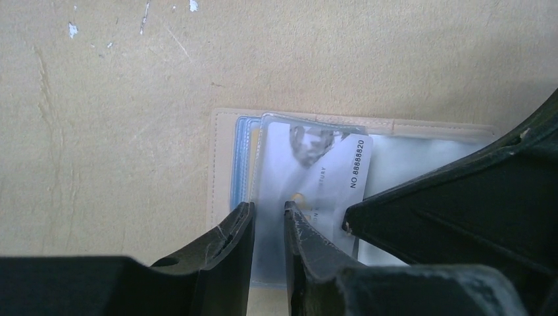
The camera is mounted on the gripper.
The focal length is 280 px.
Question: does the camera sit more than 90 millimeters from the surface at 179,168
Answer: Yep.

Question: Is the surface at 314,85 further back in the scene than the surface at 172,263?
Answer: Yep.

Question: How far back from the lens is the surface at 297,177, in millimetres?
Answer: 152 millimeters.

Question: Is it the surface at 424,99 or the surface at 539,176 that's closer to the camera?
Answer: The surface at 539,176.

Question: Measure how far the surface at 424,99 and the surface at 179,168 are from each other. Answer in millimetres.
Answer: 147 millimeters.

Question: Need depth of the surface at 314,131 from the camera. Answer in millimetres.
Answer: 155 millimeters.

